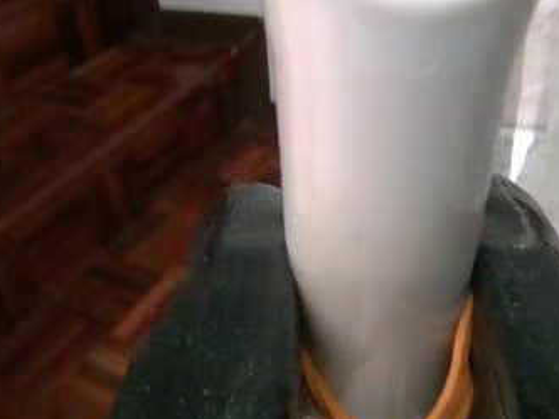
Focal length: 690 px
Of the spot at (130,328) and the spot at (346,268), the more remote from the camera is the spot at (130,328).
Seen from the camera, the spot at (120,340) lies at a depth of 35.6 in.
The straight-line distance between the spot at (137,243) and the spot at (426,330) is 39.5 in.
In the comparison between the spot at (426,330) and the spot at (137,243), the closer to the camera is the spot at (426,330).
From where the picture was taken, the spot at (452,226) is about 2.6 in away.
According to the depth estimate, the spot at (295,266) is 2.9 in from the camera.
